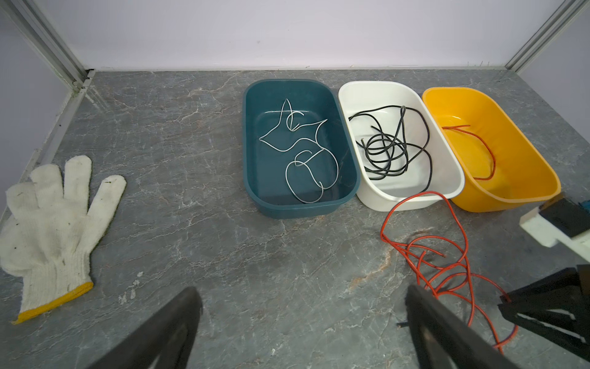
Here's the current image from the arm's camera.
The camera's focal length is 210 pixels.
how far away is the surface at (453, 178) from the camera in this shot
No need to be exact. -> about 32 cm
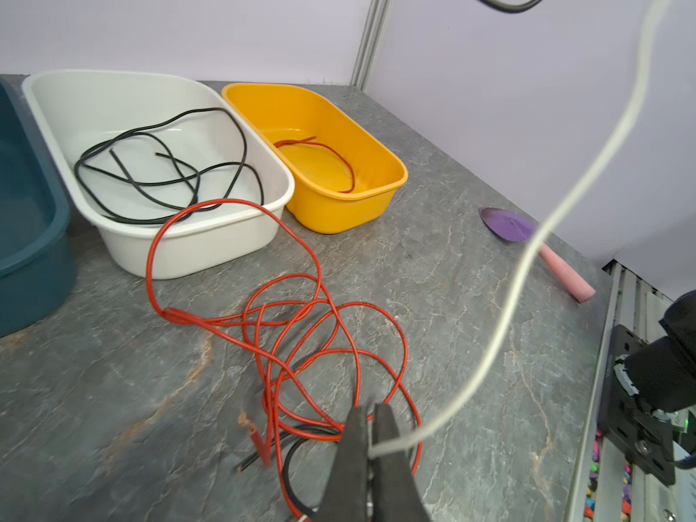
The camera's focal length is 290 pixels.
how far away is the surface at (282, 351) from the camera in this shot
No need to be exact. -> about 25 cm
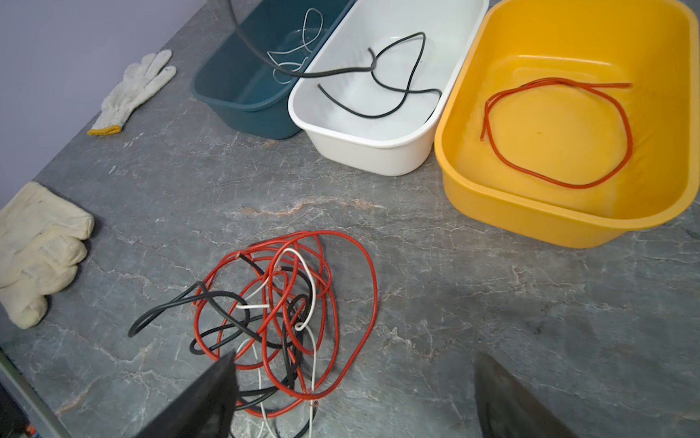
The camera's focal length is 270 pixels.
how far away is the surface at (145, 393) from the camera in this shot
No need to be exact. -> about 26 cm
